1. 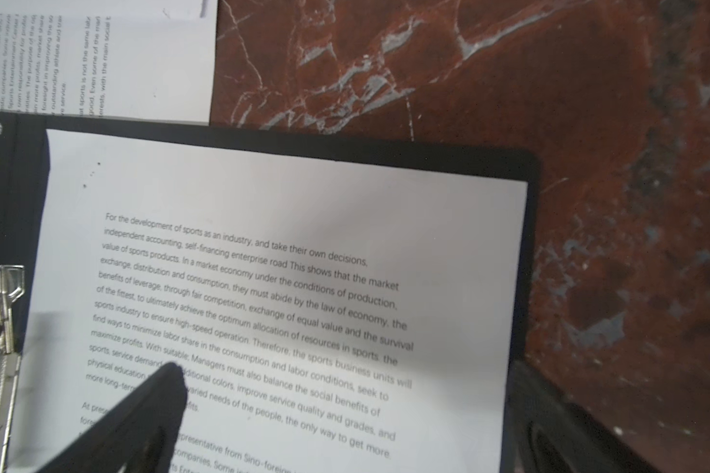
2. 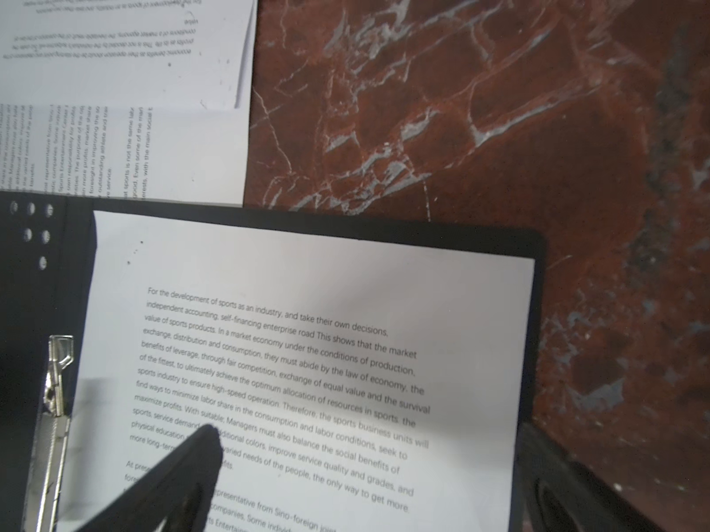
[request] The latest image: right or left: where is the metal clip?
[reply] left
